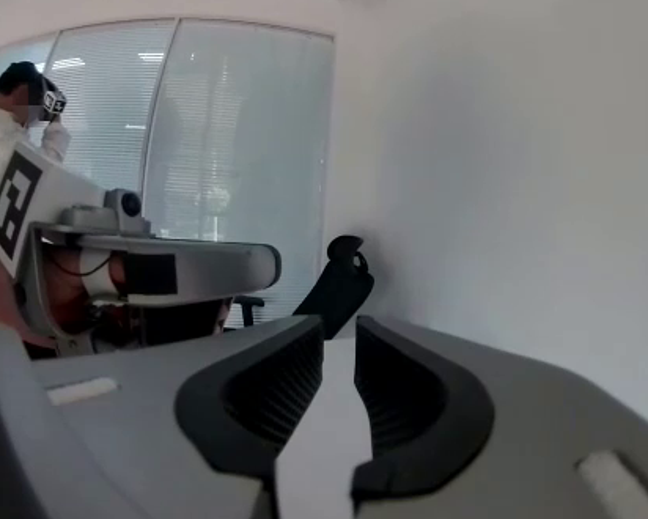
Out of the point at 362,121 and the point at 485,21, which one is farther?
the point at 362,121

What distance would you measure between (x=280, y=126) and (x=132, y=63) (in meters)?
1.066

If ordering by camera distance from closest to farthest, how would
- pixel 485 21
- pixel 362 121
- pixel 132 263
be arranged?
pixel 132 263, pixel 485 21, pixel 362 121

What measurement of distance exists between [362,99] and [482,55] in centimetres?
92.9

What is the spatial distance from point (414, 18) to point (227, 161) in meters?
1.251

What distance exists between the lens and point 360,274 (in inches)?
40.88

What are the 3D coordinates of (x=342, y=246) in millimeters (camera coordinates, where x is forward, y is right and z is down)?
(1145, 87, -63)

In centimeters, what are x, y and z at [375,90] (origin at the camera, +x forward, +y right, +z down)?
(120.0, 31.6, -103.7)

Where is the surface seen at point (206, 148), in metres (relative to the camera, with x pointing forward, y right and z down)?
(1.154, -0.669, -0.588)

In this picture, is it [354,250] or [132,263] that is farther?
[354,250]

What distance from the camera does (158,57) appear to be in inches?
36.90

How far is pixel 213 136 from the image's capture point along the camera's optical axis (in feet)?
3.751

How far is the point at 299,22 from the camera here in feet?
3.416

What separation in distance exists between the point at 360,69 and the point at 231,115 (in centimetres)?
88.2

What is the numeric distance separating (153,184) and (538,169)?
165.4 centimetres

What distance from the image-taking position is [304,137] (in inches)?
49.05

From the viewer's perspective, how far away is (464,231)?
2.169 feet

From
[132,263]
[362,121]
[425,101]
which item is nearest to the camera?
[132,263]

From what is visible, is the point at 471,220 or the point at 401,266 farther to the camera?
the point at 401,266

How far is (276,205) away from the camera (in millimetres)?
1307

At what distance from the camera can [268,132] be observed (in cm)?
120.0

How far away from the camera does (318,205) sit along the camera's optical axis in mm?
1354

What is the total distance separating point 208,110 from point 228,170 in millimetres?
378
